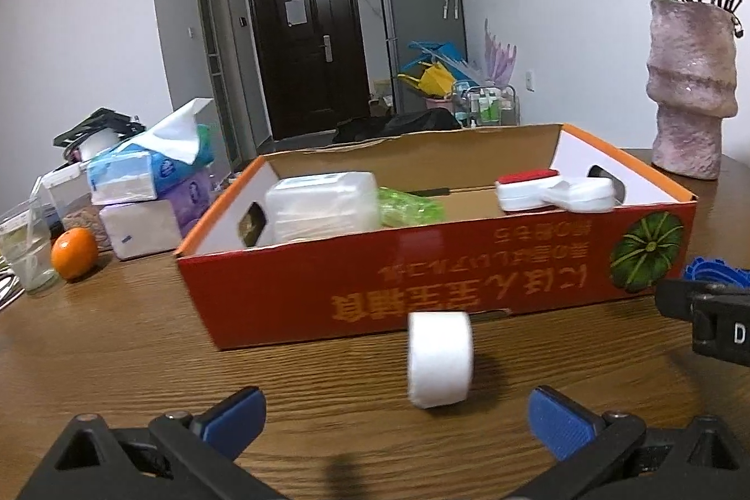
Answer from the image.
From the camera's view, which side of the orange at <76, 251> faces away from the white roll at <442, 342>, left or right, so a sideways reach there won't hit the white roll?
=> left
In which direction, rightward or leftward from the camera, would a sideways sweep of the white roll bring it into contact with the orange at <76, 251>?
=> leftward
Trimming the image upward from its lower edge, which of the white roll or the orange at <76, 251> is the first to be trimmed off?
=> the white roll
